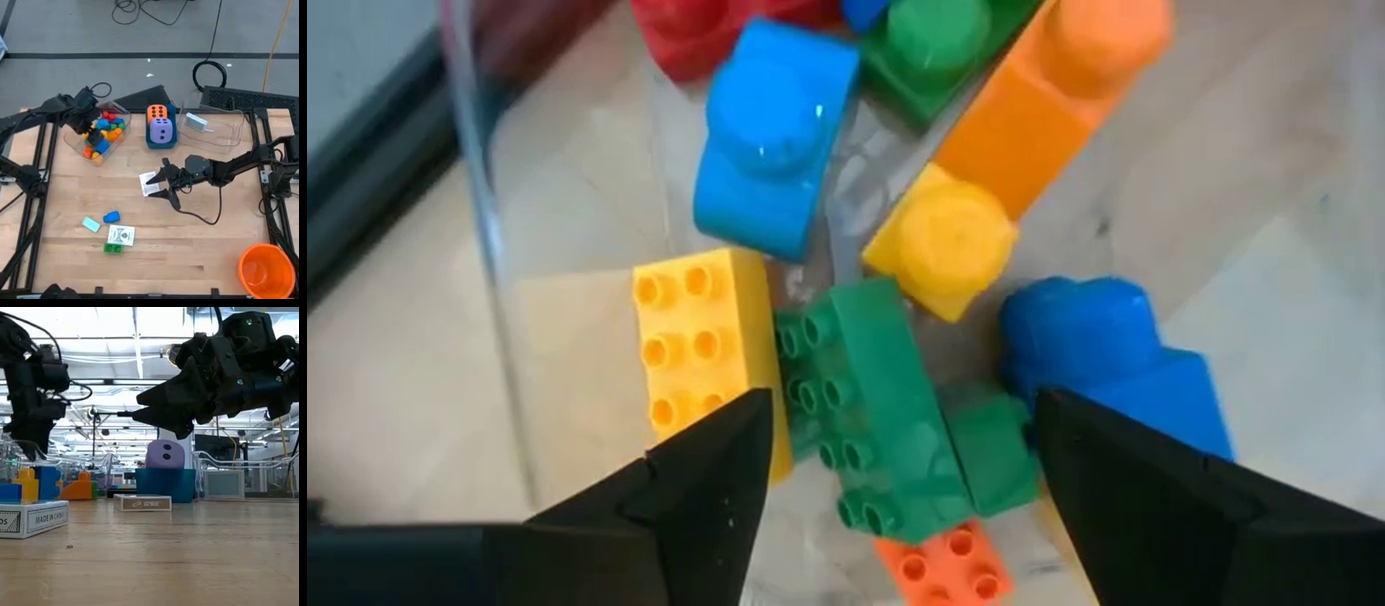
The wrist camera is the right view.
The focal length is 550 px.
Query: how far till the fingertips are even with the orange brick seen at (1073, 76)
I need it in cm.
Result: roughly 5.0 centimetres
Query: Left or right: which way must the jaws travel to line up with the orange brick seen at (1073, 76)?
Result: right
Query: Approach-axis distance from fingertips to the blue brick seen at (765, 129), please. I need it in cm.
Result: roughly 3.8 centimetres
Query: Sideways move to line up with the green brick seen at (863, 405), please. I need it in cm.
Result: 0.7 centimetres left
